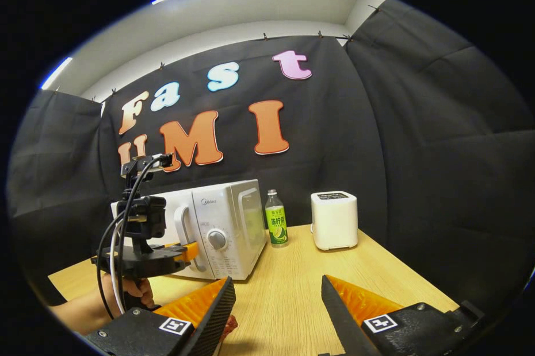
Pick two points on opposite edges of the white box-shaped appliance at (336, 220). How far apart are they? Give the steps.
Real size ≈ 12.4 cm
Endpoints: (312, 220), (358, 220)
Size in the image = 358 − 312 = 46 px
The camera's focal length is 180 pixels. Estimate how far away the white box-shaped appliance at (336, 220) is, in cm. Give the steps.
Distance from the camera = focal length × real size / size in the image = 180 × 12.4 / 46 = 48.5 cm
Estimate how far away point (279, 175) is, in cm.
79.0
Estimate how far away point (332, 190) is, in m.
0.773
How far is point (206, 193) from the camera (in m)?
0.345
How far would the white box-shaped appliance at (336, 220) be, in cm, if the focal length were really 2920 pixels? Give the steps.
Distance from the camera = focal length × real size / size in the image = 2920 × 12.4 / 46 = 787.1 cm
